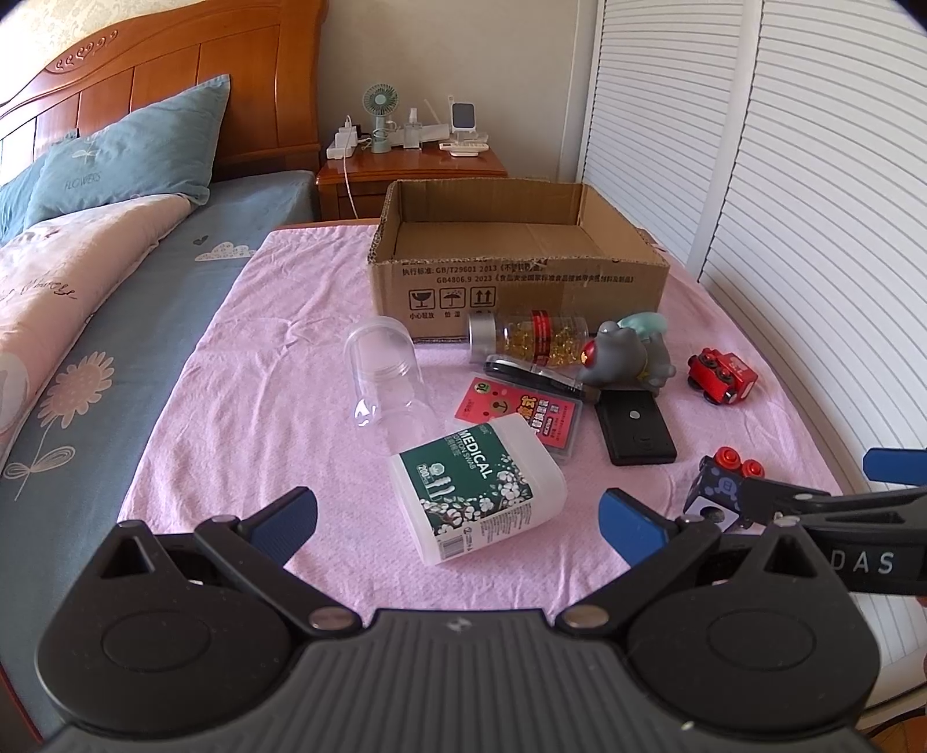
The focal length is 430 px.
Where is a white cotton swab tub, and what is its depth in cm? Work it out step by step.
Pixel: (478, 493)
Edge pixels: (404, 514), (551, 458)
Apparent size = sqrt((551 - 404)^2 + (514 - 458)^2) = 157 px
Real size: about 8.3 cm
Distance = focal length * real size / apparent size = 430 * 8.3 / 157 = 22.7 cm
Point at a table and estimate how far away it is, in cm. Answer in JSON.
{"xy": [244, 406], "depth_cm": 30.5}
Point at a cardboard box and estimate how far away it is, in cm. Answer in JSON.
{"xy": [516, 278], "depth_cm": 32.5}
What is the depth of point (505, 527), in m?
0.215
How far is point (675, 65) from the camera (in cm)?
64.9
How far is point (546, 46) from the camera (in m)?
1.020
